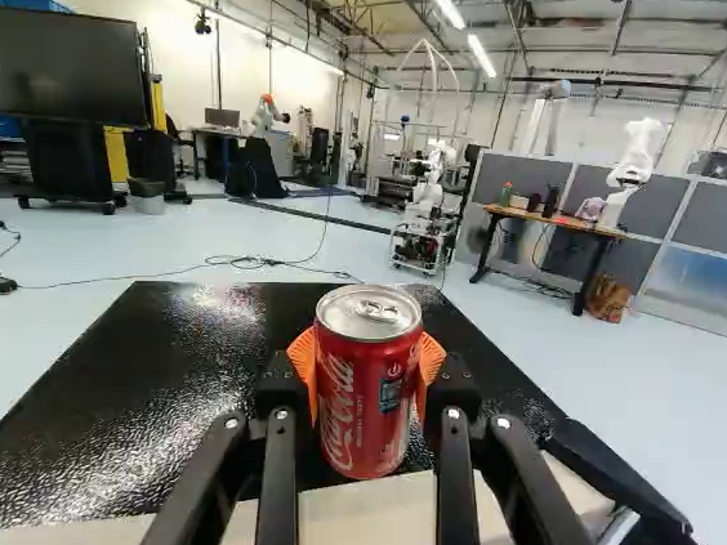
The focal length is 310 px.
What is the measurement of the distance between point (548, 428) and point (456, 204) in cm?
303.6

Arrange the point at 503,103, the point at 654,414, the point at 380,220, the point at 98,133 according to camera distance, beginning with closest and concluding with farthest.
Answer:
the point at 654,414 → the point at 98,133 → the point at 380,220 → the point at 503,103

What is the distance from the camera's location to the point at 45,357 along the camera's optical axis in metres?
1.353

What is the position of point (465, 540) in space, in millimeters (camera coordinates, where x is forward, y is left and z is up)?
(79, -28, -74)

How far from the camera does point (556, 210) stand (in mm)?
2901

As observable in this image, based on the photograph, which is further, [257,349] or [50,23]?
[50,23]

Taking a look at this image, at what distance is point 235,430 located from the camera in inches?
4.58

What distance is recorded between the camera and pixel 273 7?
21.619ft

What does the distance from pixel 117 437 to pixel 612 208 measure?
3047 mm

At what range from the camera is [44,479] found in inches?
7.91

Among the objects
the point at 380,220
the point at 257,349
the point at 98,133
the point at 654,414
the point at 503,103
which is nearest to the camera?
the point at 257,349

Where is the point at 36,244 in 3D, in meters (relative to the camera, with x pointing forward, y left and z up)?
(2.514, 2.655, 0.228)

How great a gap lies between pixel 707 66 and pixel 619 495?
9.033m

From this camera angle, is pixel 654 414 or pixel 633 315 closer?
pixel 654 414

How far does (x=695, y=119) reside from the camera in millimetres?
5586

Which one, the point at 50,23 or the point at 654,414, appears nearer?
the point at 654,414

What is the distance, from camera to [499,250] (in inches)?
130.01

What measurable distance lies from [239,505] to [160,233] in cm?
357.0

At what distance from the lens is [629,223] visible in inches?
105.15

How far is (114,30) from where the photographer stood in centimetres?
281.8

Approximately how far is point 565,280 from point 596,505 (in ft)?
11.035

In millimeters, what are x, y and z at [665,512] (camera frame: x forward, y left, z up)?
(188, -206, -163)

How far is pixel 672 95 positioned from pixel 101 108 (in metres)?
9.027
